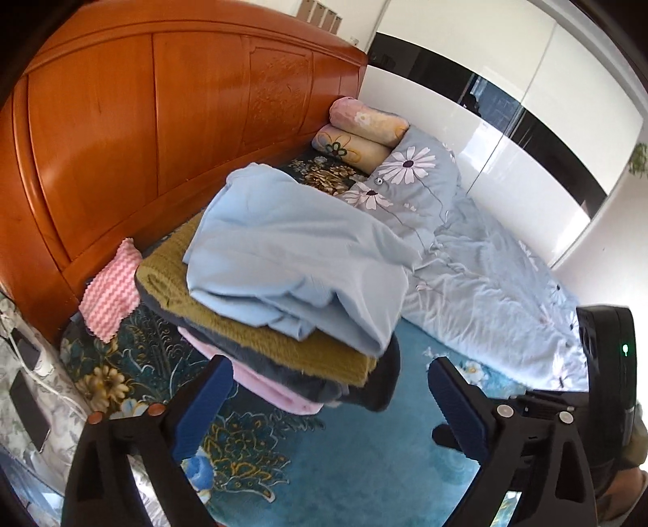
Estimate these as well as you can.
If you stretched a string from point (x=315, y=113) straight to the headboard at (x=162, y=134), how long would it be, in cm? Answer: 73.9 cm
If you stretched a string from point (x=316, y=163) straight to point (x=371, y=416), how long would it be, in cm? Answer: 100.8 cm
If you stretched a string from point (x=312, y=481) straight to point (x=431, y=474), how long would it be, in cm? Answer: 26.2 cm
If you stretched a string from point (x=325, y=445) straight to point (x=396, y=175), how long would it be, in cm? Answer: 92.0 cm
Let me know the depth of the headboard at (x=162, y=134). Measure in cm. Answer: 37.1 cm
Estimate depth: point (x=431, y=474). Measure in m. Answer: 0.382 m
